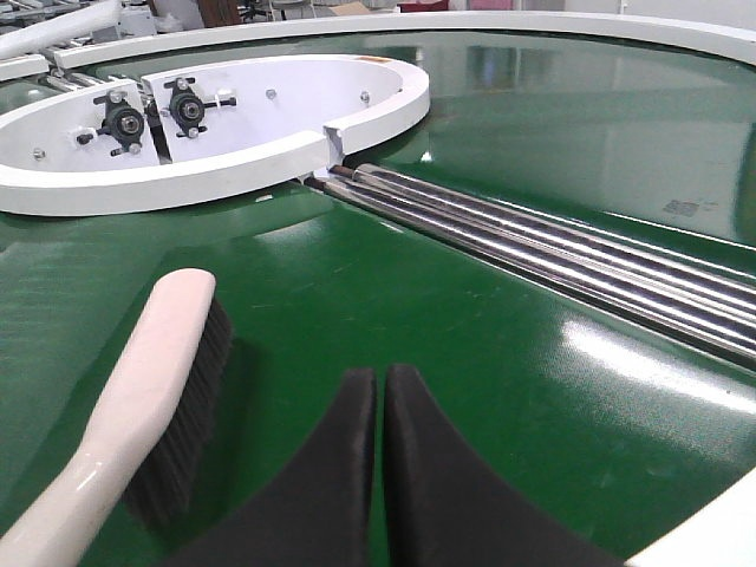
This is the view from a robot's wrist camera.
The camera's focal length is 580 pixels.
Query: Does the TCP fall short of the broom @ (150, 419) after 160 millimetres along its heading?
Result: No.
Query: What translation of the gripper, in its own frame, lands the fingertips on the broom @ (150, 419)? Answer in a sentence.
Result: The TCP reaches the broom @ (150, 419) after a tool-frame translation of 0.095 metres to the left, 0.080 metres down and 0.108 metres forward.
